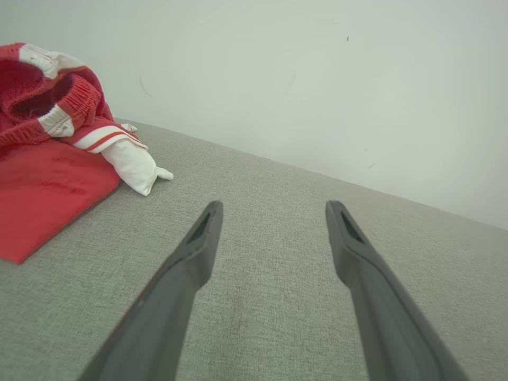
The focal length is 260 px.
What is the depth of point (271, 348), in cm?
16.9
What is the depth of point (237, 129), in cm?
58.8
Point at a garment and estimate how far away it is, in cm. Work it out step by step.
Position in the image: (11, 159)
Edge pixels: (39, 47), (39, 246)
Size in pixels = 246 - 47 = 199 px
Physical size ~ 13.4 cm
Distance = focal length * physical size / size in pixels = 260 * 13.4 / 199 = 17.5 cm
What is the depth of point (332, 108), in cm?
56.9
